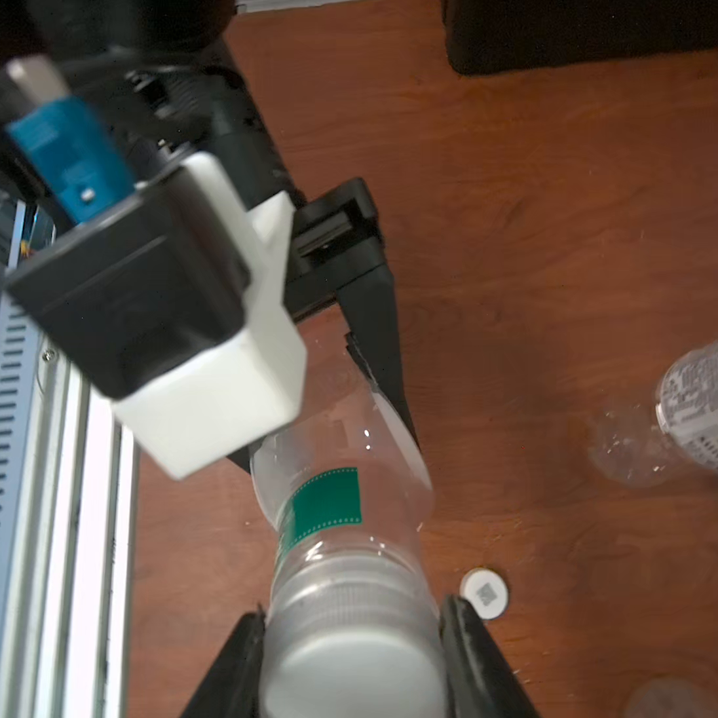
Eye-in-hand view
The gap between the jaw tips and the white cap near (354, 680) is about 1 centimeter.
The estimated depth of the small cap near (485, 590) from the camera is 31 centimeters.
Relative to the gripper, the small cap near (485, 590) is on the right.
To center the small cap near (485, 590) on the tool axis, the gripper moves 9 centimeters right and 17 centimeters down.
